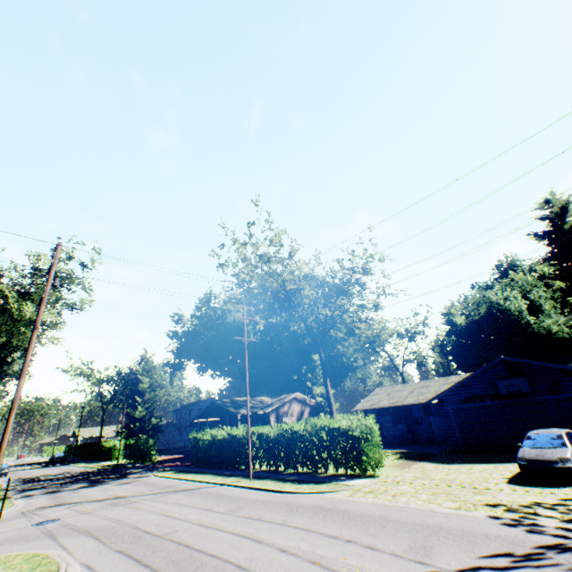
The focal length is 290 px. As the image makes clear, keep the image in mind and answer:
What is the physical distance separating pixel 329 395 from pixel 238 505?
21228mm

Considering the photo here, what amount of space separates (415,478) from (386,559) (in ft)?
29.0

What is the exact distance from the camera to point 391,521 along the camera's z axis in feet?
29.5

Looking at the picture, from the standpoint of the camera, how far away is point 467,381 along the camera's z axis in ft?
68.8

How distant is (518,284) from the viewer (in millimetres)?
54094

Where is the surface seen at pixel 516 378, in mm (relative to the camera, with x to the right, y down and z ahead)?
(15113, 6075, 18781)

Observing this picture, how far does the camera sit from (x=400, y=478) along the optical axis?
567 inches

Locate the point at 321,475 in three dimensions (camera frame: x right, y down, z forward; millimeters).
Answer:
(2041, 10978, 16531)

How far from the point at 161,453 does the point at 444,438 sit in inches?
1824

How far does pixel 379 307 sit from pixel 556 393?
20.0 meters

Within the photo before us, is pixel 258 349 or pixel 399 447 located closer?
pixel 399 447

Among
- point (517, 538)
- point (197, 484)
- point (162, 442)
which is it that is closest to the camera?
point (517, 538)

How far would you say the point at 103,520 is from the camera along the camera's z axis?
41.1 feet

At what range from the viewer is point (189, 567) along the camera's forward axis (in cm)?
738

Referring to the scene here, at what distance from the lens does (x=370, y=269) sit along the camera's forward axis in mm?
39719

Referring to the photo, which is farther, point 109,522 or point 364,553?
point 109,522

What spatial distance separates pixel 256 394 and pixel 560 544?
7151 cm

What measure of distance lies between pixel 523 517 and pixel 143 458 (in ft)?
130

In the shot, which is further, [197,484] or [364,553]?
[197,484]

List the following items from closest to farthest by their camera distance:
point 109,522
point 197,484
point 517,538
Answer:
point 517,538 < point 109,522 < point 197,484

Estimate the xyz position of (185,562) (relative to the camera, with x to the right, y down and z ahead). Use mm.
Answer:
(-2711, 7458, 7711)

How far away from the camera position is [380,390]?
34.9 metres

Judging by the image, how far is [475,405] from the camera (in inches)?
802
